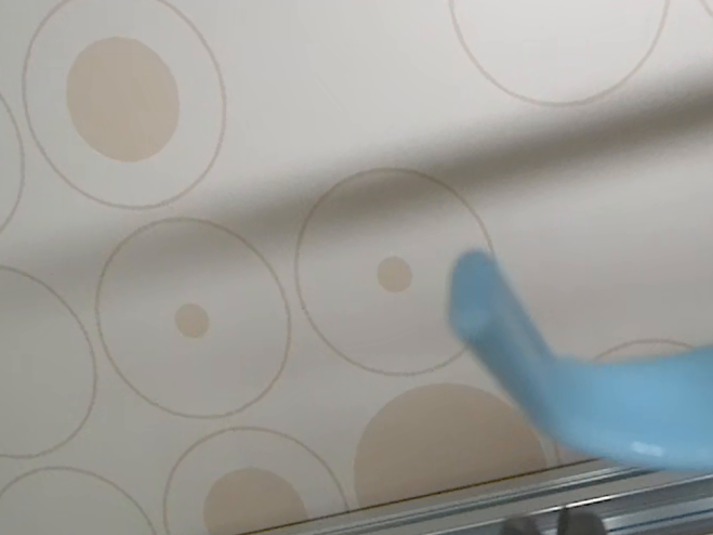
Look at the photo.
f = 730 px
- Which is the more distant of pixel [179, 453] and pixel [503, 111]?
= pixel [179, 453]
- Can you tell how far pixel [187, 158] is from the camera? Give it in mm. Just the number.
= 394
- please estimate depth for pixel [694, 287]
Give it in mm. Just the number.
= 339
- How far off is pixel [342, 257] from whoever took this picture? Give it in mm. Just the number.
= 387
